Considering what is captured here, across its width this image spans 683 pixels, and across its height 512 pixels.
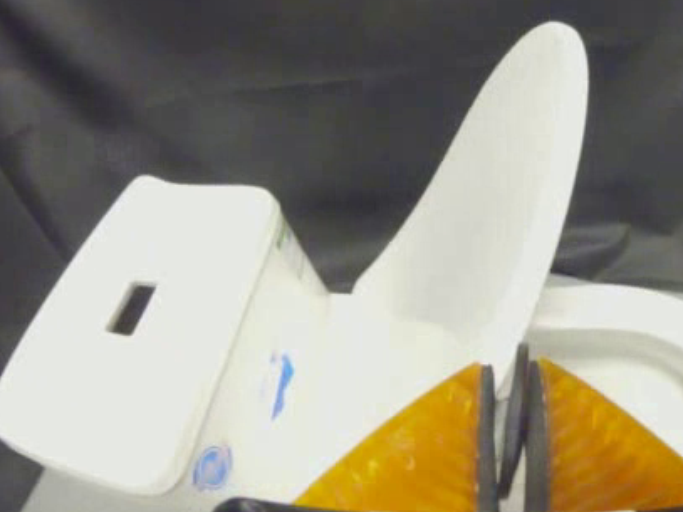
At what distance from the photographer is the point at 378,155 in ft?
3.456

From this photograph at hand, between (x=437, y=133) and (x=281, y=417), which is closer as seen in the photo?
(x=281, y=417)

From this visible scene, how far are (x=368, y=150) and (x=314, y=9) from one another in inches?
13.36

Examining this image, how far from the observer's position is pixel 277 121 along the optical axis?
3.438 feet

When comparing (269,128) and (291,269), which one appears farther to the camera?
(269,128)

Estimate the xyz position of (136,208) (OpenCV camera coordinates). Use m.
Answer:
(-0.240, -0.049, 0.590)

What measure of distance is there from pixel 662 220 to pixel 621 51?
0.452m

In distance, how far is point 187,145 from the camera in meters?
1.154

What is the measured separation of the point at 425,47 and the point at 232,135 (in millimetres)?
468

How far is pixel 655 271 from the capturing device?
1047mm

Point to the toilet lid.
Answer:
(497, 190)

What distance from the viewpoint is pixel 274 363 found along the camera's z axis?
1.697 ft

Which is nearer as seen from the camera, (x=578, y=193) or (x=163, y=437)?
(x=163, y=437)

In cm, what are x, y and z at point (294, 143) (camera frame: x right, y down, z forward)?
(-10.1, -25.4, 108.2)

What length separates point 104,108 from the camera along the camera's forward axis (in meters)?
1.107

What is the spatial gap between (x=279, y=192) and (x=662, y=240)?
33.83 inches

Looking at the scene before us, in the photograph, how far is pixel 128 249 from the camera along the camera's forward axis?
0.536 metres

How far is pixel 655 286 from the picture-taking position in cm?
103.6
